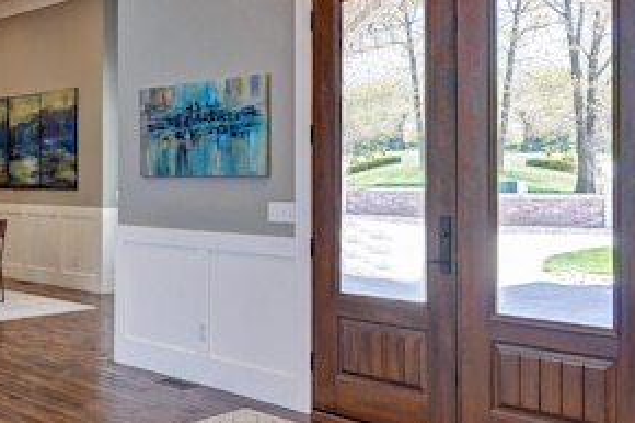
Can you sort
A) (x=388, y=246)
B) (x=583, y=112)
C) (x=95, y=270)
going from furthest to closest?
(x=95, y=270)
(x=388, y=246)
(x=583, y=112)

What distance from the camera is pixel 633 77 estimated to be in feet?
11.4

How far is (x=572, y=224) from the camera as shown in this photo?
370 cm

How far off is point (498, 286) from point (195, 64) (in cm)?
242

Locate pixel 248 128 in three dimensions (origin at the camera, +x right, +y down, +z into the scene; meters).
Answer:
(-0.41, -0.50, 4.87)

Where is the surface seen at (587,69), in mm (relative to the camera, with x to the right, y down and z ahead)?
(1163, -620, 3639)

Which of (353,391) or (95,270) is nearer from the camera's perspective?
(353,391)

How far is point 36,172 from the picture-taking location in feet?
33.4

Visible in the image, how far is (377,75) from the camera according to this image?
4.34 metres

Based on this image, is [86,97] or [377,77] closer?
[377,77]

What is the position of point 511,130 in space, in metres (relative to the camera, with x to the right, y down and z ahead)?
(0.88, -0.38, 3.86)

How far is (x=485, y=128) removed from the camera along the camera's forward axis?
391 centimetres

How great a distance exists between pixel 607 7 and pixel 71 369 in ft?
13.3

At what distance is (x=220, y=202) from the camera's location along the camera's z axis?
509cm

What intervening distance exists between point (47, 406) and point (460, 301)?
2.43 m

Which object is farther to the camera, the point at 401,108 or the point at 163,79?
the point at 163,79

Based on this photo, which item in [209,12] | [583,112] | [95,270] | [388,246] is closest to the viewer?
[583,112]

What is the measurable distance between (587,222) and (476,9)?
3.65 ft

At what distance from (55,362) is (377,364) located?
8.56 ft

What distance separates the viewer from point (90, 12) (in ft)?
30.8

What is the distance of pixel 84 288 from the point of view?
9576 mm

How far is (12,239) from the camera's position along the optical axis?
10.6 meters

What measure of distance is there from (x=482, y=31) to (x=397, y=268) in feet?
4.11
